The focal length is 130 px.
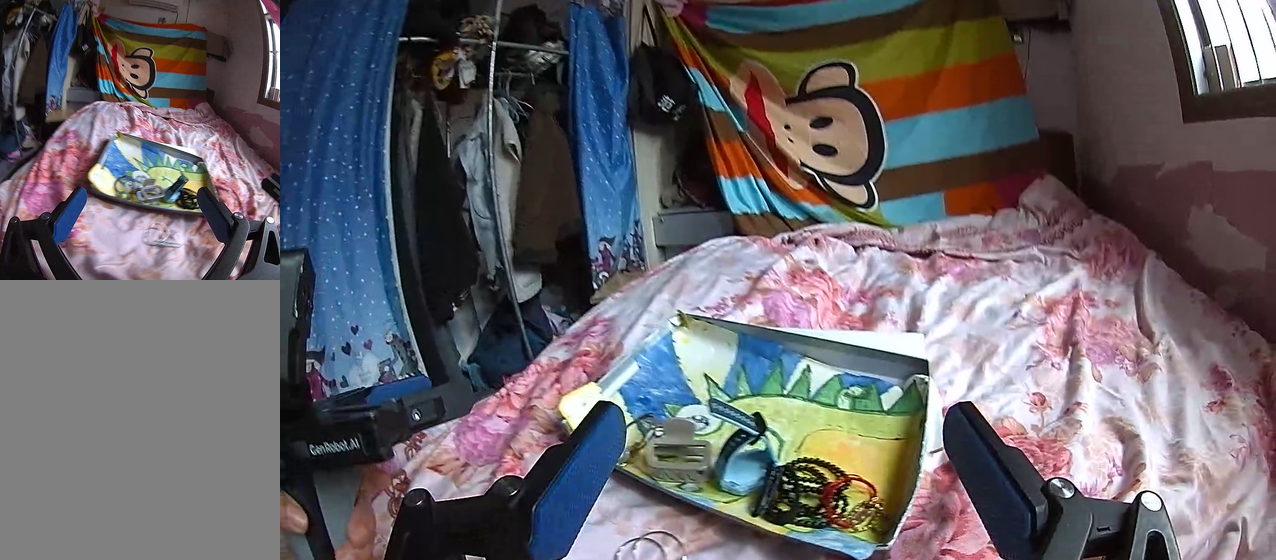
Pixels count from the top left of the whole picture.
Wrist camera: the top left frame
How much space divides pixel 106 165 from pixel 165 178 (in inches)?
7.03

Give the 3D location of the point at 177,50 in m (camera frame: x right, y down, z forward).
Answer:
(0.473, -1.170, 1.377)

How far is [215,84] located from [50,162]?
2132mm

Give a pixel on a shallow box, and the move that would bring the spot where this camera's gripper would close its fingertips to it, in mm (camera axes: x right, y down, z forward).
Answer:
[101, 157], offset (-106, 2, 216)

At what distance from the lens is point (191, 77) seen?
4.999 ft

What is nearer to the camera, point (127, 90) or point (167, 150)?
point (167, 150)

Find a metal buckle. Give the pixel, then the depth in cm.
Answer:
(150,193), 29.2 cm

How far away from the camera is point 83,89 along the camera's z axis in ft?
3.950

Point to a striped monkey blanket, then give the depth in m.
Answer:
[155, 62], 1.421 m

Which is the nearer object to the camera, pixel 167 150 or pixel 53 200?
pixel 53 200

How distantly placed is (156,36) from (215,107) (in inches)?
51.27

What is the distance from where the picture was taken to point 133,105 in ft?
4.118

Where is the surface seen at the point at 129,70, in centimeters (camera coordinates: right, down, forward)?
(-12.1, -82.6, 142.8)

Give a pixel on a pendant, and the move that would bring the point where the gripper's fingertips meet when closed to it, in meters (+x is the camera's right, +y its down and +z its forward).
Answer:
(159, 236), offset (0.040, 0.162, 0.101)

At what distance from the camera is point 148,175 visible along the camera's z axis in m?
0.378

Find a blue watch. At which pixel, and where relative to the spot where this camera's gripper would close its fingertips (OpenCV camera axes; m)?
[175,189], offset (0.085, 0.075, 0.168)

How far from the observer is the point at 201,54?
140.1 cm

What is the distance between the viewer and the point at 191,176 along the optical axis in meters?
0.418

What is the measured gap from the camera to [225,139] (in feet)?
3.291

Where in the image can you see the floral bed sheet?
(230, 155)

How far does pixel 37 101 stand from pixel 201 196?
47.68 inches

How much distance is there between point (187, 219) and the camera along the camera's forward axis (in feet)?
0.932

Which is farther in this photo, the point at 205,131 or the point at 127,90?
the point at 127,90
